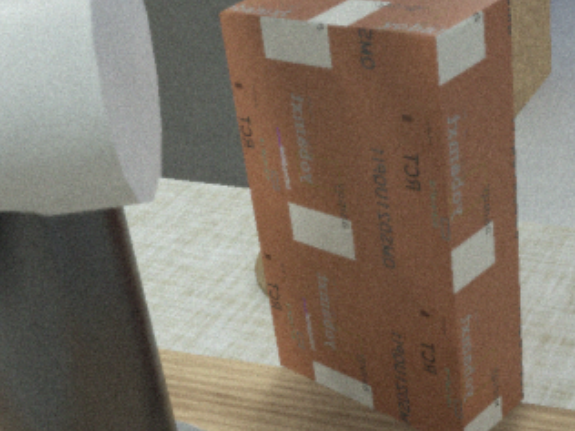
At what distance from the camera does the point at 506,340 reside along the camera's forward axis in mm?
399

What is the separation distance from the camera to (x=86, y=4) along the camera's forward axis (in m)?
0.229

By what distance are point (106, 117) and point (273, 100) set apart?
0.155 meters

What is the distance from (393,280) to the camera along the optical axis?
1.252ft

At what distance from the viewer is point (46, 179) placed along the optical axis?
243 millimetres

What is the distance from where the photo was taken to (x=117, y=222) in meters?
0.284

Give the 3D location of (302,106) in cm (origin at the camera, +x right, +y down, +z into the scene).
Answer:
(0.5, -3.9, 37.2)

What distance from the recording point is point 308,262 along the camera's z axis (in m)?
0.411

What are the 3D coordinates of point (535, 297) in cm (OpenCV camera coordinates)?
(10.9, 3.7, 48.3)

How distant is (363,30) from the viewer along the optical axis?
33.8 cm

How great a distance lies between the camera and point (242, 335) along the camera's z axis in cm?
48.3

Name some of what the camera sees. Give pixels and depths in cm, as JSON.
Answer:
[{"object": "box", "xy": [386, 193], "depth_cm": 36.4}]
